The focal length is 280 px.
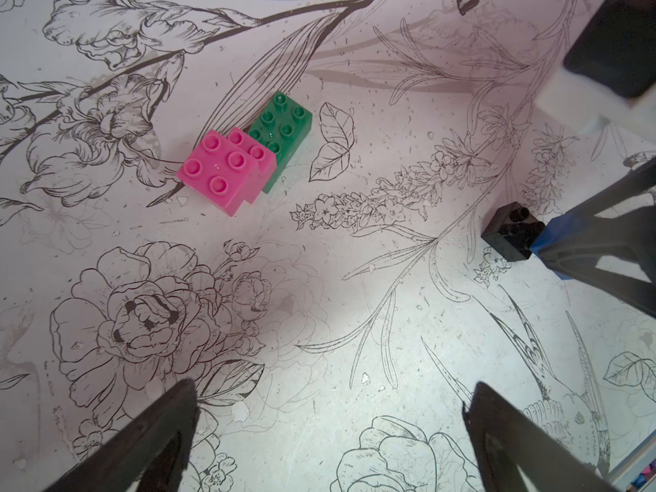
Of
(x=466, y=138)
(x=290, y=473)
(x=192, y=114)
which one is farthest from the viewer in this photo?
(x=466, y=138)

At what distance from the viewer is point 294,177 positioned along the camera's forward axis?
217 mm

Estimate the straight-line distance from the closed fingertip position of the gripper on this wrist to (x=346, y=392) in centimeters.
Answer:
11.4

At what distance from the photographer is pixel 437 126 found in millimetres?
238

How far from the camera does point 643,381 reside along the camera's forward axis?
22.6cm

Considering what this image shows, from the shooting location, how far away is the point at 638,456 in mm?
215

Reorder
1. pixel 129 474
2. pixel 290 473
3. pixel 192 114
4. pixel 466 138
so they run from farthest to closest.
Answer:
pixel 466 138
pixel 192 114
pixel 290 473
pixel 129 474

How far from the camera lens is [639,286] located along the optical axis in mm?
150

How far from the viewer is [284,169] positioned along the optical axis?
0.217m

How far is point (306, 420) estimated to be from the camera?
193 millimetres

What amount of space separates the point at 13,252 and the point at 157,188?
96 millimetres

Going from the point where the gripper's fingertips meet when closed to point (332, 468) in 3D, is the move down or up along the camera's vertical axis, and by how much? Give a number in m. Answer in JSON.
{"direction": "down", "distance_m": 0.093}

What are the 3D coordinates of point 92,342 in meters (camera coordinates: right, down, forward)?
(-0.154, 0.059, 0.185)

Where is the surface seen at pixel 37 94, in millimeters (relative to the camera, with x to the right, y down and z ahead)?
(-211, -104, 203)

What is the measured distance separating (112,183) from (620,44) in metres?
0.281

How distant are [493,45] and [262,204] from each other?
26.3cm

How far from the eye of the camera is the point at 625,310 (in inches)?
9.22

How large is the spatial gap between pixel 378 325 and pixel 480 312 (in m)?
0.085

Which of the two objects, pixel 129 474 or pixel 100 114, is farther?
pixel 100 114

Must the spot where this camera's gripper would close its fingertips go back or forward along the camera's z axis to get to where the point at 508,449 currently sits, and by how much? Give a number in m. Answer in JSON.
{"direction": "back", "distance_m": 0.020}

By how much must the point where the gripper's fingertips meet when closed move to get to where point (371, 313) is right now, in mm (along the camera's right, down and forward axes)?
(30, -2, 112)

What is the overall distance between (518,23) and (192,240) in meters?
0.357

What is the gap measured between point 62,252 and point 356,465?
24.2 centimetres

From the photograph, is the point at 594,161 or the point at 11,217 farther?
the point at 594,161

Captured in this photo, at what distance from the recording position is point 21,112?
0.657 ft

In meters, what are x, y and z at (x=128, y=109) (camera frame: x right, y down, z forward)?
(-0.150, -0.097, 0.210)

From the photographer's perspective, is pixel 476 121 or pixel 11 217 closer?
pixel 11 217
